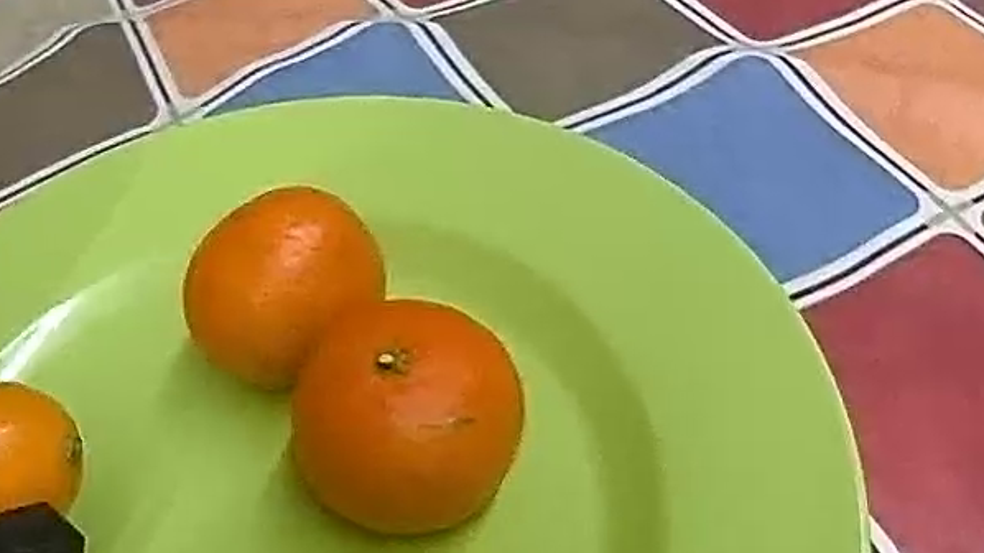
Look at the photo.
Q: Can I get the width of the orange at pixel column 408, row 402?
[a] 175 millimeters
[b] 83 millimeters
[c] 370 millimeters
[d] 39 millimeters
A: [d]
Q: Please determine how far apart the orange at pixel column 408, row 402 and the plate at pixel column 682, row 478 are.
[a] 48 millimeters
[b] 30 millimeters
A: [a]
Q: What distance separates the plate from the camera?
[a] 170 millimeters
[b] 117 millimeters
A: [a]
